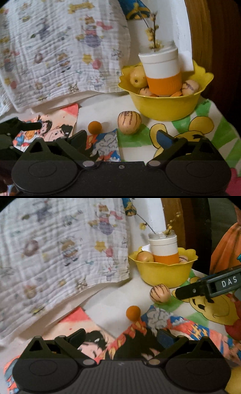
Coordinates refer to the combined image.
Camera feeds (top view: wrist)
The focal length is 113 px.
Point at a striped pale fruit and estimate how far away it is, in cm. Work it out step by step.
Pixel: (129, 124)
Opposite edges: (117, 122), (141, 122)
Span in pixels = 141 - 117 = 24 px
True span ≈ 5.1 cm
Depth = focal length * true span / span in pixels = 113 * 5.1 / 24 = 24.0 cm
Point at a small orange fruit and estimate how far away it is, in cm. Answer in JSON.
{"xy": [94, 127], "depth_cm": 26.3}
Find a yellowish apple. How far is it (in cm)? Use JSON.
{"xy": [137, 77], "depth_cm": 26.2}
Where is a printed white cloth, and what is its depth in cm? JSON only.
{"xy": [60, 52], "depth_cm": 26.0}
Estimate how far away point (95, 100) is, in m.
0.387
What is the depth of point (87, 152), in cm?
22.9
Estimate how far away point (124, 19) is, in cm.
23.5
